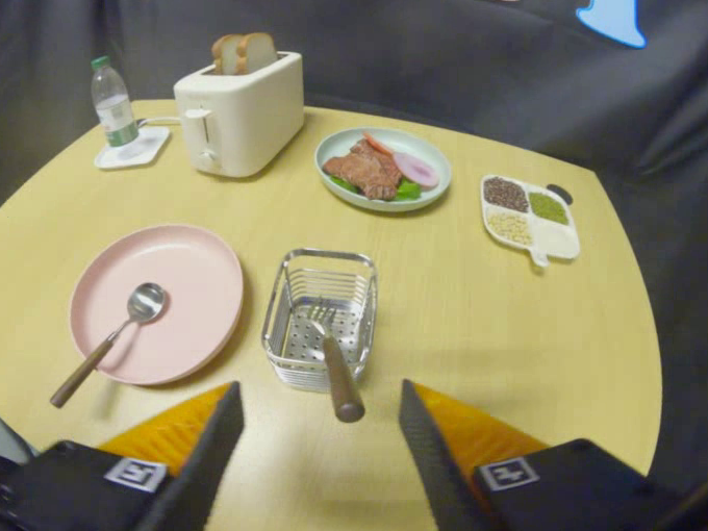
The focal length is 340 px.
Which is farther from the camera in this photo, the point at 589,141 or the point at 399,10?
the point at 589,141

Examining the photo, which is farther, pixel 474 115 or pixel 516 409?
pixel 474 115

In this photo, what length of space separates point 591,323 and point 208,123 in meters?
0.590

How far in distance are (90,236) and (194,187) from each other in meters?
0.184

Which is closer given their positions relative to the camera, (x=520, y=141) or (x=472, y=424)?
(x=472, y=424)

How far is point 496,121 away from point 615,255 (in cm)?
41.6

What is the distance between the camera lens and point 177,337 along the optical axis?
0.306 m

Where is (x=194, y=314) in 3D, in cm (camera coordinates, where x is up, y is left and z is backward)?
(-6.1, 16.6, -32.5)

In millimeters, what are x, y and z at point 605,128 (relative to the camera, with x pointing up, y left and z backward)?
(335, -565, -534)

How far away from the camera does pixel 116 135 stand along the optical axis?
44.8cm

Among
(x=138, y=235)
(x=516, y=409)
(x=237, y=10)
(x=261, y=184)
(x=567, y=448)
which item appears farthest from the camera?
(x=237, y=10)

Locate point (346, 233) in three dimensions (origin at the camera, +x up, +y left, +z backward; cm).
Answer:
(4.6, 1.0, -42.6)

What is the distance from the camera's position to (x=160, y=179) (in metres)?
0.471

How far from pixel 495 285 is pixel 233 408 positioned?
1.138ft

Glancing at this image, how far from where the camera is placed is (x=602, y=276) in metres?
0.414

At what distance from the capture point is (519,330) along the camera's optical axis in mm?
352

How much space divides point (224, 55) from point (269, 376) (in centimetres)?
48.7

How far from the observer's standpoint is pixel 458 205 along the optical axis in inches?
18.76

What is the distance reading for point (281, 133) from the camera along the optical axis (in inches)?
19.53

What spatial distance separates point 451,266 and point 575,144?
533 mm

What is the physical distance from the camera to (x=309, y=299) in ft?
1.100

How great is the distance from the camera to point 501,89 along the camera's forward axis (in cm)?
57.3

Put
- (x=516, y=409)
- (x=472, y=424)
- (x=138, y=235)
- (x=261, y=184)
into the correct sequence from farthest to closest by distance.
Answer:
(x=261, y=184) → (x=138, y=235) → (x=516, y=409) → (x=472, y=424)
